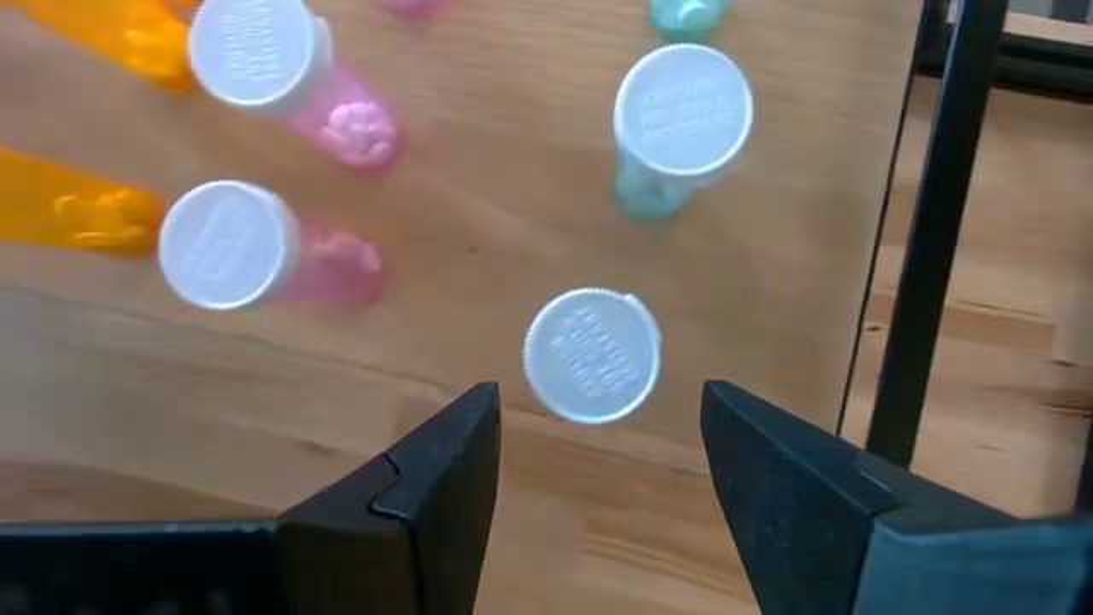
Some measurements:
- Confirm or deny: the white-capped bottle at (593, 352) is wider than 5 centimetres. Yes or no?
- No.
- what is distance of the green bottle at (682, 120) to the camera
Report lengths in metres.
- From where the picture was taken, the green bottle at (682, 120) is about 0.105 metres away.
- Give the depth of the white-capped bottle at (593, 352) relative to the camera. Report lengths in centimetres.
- The estimated depth of the white-capped bottle at (593, 352) from the camera is 9.7 centimetres.
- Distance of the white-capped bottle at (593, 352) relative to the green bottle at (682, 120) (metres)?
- The actual distance between the green bottle at (682, 120) and the white-capped bottle at (593, 352) is close to 0.048 metres.
